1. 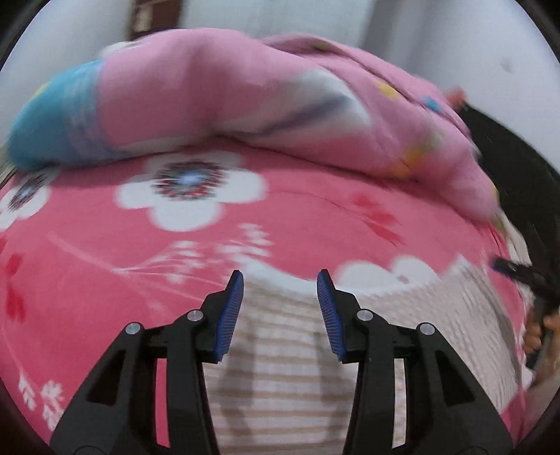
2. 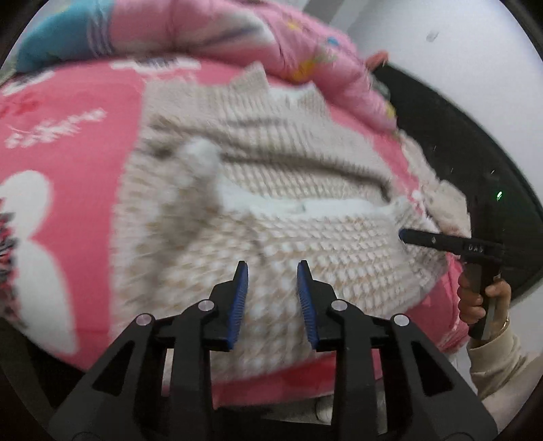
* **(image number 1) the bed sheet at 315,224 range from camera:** 32.0 centimetres
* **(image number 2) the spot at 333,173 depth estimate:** 26.3 centimetres
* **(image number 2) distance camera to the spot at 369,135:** 64.9 centimetres
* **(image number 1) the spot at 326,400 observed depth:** 11.4 centimetres
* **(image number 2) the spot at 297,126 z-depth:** 26.1 centimetres
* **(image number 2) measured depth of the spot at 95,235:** 12.0 centimetres
